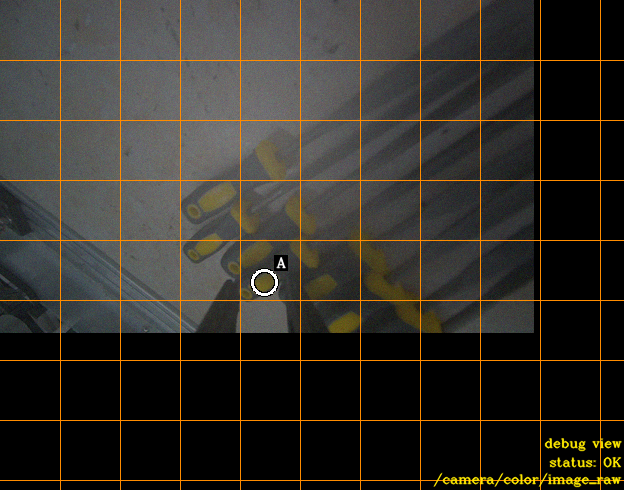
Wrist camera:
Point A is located 0.9 cm from the end effector's fingertips.
